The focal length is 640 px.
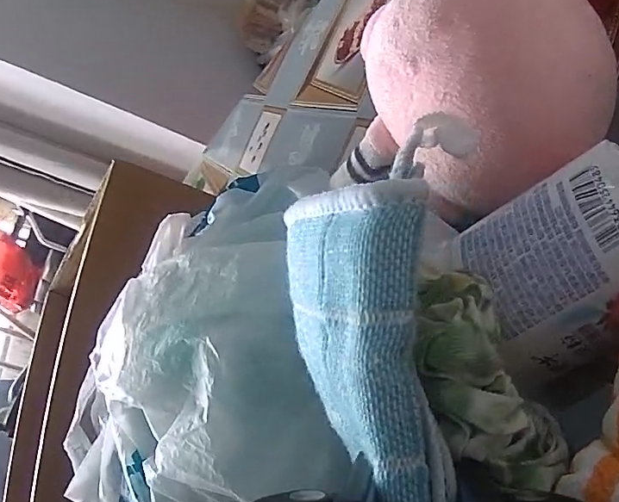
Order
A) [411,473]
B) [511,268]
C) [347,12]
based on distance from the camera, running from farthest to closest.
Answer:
[347,12], [511,268], [411,473]

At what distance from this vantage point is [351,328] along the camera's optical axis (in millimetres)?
104

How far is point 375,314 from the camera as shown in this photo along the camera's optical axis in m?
0.102

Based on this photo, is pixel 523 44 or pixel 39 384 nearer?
pixel 523 44

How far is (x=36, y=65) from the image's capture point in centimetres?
156.8

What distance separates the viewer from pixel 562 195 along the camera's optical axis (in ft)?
0.538

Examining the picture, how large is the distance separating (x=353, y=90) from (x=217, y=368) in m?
0.275

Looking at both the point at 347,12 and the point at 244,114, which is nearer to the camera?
the point at 347,12

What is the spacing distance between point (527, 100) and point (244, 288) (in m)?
0.119

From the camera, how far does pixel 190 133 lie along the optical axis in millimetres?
1761

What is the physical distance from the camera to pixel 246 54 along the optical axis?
1997 millimetres

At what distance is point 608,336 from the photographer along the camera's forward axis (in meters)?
0.164

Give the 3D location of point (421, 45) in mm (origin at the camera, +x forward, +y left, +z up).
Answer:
(204, -35, 68)

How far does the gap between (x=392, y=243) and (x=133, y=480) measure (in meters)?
0.226

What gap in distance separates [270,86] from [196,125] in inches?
47.47

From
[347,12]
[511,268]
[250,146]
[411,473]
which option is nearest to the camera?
[411,473]

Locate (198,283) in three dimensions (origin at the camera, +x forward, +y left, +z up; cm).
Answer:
(25.8, 4.5, -1.2)

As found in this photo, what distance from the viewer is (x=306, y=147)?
481 mm

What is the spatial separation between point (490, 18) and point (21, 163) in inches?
68.89

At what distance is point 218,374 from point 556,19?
0.166 meters

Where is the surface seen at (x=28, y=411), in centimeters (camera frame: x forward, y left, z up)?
(61.8, 29.9, -15.7)

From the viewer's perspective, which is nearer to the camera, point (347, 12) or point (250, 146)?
point (347, 12)

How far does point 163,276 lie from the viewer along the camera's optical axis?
0.287 meters
